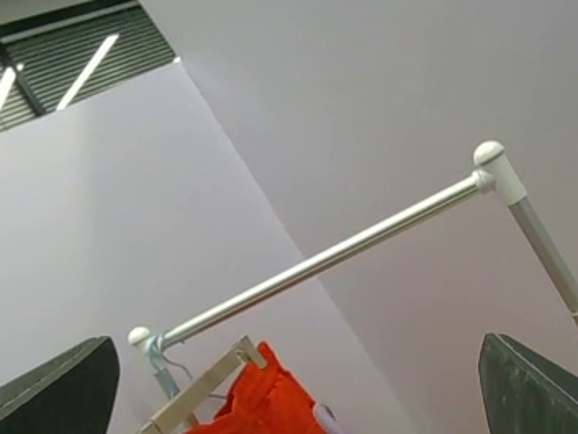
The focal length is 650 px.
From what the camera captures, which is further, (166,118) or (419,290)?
(166,118)

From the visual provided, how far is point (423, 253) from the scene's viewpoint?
1.03m

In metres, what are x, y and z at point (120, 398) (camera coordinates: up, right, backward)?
(-0.271, -0.251, -0.950)

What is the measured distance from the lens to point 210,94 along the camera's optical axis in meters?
1.21

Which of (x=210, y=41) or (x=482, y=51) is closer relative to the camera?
(x=482, y=51)

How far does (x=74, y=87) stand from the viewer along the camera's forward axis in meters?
3.39

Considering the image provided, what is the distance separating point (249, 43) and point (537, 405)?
1.03 m

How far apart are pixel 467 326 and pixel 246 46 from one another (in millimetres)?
587

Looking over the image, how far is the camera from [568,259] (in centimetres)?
85.0

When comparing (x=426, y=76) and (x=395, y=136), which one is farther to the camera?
(x=395, y=136)

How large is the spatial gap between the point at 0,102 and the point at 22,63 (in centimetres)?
24.2

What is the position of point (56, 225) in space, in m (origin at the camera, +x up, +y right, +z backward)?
(-0.014, -0.352, -0.994)

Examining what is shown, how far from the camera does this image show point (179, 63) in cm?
122.9

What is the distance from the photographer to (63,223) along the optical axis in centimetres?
99.9

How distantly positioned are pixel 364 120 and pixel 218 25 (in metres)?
0.32

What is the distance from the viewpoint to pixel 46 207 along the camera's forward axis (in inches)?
39.17

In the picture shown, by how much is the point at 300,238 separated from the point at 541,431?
3.638 feet

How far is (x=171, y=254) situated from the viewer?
108.1 centimetres

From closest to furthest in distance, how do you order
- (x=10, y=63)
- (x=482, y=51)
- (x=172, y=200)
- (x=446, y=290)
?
(x=482, y=51) → (x=446, y=290) → (x=172, y=200) → (x=10, y=63)

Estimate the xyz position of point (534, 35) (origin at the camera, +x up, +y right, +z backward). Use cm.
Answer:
(21.2, 28.7, -75.3)

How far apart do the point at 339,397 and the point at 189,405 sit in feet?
1.40

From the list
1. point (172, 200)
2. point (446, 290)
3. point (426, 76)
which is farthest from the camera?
point (172, 200)

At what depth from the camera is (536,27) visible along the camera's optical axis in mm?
748
